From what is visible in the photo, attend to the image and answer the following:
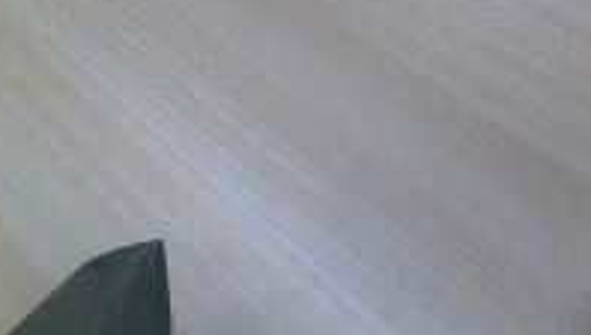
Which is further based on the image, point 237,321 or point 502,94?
point 502,94

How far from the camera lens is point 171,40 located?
0.482 feet

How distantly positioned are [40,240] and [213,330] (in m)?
0.037

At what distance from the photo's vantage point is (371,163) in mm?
124

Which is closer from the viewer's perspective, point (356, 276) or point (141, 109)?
point (356, 276)

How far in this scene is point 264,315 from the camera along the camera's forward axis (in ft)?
0.352

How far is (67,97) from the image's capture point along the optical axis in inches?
5.48

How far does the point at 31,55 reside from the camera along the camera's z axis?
14.7cm

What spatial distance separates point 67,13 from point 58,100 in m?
0.026

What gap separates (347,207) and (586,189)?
4.5 centimetres

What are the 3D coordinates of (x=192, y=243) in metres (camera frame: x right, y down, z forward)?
(-0.018, 0.014, 0.116)

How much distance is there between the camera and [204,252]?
0.115m

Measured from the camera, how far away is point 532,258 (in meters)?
0.109

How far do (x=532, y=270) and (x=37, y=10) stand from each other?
121 millimetres

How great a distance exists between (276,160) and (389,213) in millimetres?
24

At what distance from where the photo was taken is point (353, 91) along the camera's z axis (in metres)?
0.135

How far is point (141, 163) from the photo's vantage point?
128 mm

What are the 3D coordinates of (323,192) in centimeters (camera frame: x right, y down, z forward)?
(0.5, 0.5, 12.1)

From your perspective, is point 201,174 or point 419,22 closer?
point 201,174

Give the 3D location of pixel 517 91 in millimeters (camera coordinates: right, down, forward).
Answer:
(46, -15, 132)

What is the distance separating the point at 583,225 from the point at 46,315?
3.50 inches
